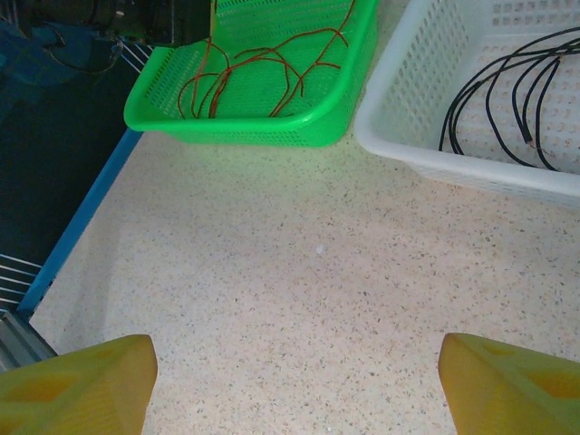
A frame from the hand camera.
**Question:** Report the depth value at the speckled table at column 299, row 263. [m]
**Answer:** The distance between the lens and the speckled table at column 299, row 263 is 0.402 metres.

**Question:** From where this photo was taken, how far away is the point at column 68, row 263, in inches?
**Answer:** The camera is separated from the point at column 68, row 263 by 24.1 inches.

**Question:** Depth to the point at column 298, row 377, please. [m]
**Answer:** In this image, the depth of the point at column 298, row 377 is roughly 0.348 metres.

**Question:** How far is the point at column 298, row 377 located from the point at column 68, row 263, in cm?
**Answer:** A string stretched from the point at column 298, row 377 to the point at column 68, row 263 would measure 48.2 centimetres.

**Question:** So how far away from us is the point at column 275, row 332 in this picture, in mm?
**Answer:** From the lens, the point at column 275, row 332 is about 380 millimetres away.

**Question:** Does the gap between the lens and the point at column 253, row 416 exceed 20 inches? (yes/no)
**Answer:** No.

